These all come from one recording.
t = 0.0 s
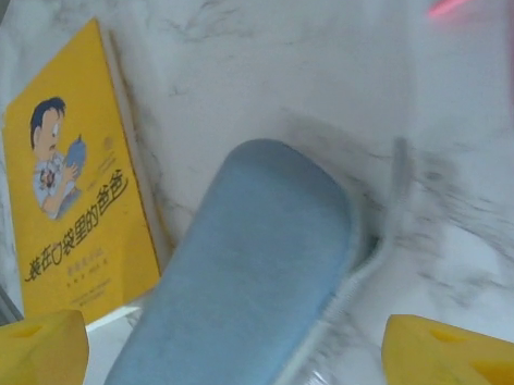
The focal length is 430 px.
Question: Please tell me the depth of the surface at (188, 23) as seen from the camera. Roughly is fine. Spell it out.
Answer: two hundred eighty-one millimetres

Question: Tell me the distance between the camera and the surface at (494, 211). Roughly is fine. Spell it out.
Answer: one hundred eighty-one millimetres

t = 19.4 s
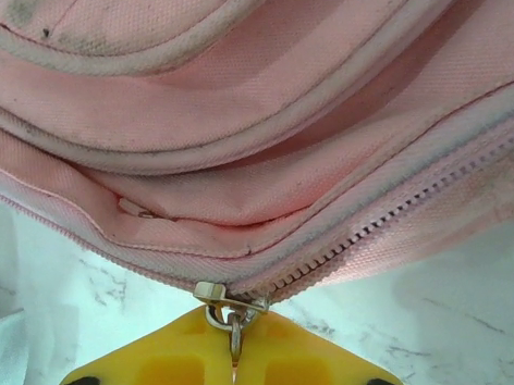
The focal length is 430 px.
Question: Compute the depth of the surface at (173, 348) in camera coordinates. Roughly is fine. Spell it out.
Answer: seventy-five millimetres

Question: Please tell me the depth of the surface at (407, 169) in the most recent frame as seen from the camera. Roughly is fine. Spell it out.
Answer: eighty-three millimetres

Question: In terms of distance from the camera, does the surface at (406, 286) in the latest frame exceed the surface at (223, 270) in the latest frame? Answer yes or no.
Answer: yes

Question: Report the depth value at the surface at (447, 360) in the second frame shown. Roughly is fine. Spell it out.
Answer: one hundred forty-nine millimetres

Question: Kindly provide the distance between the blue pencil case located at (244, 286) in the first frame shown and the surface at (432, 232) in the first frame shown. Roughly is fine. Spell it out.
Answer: eighty-six millimetres

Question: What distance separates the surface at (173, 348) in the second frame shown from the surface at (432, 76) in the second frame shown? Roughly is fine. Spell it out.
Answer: eighty-one millimetres

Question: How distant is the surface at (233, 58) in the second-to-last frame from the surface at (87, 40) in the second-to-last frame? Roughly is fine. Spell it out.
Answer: one hundred twenty-eight millimetres

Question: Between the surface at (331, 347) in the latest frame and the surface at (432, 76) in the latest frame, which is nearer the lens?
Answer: the surface at (331, 347) in the latest frame

